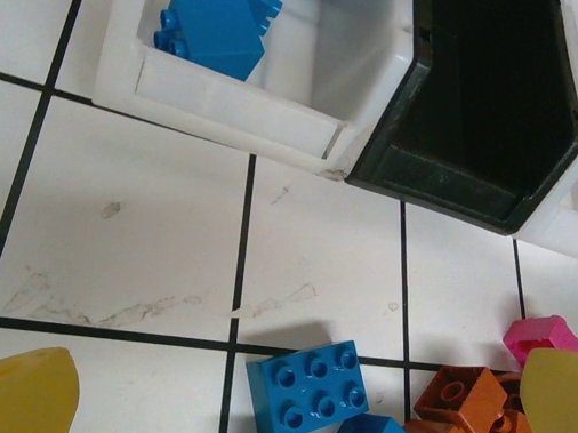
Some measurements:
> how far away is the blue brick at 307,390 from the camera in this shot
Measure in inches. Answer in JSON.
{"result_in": 7.6}
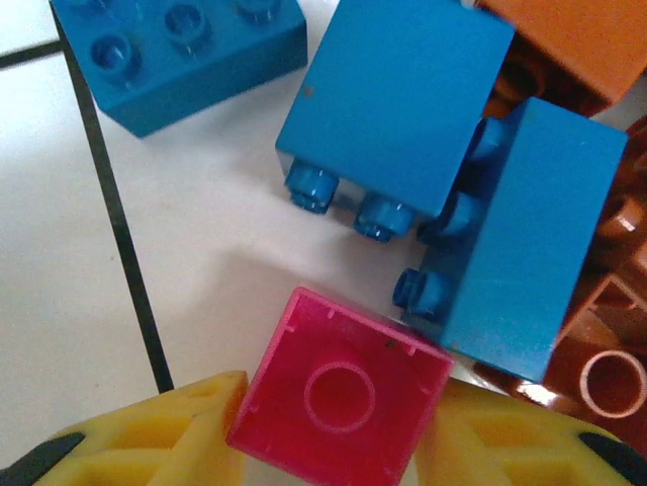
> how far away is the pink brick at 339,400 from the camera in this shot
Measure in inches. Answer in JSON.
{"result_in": 2.9}
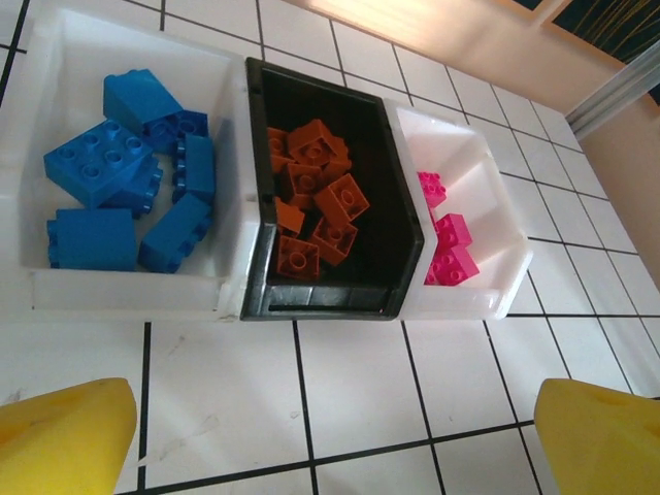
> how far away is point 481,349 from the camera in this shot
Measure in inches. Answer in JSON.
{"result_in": 14.7}
